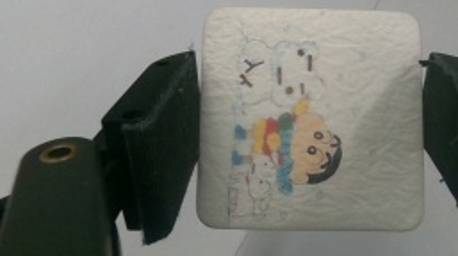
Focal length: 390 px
**Question:** Looking at the small white card @ (312, 159), how wide is it (cm)? Number only.
**Answer:** 5.3

**Question:** What depth would a depth sensor at the camera report for the small white card @ (312, 159) (cm)? Number only.
**Answer:** 9.0

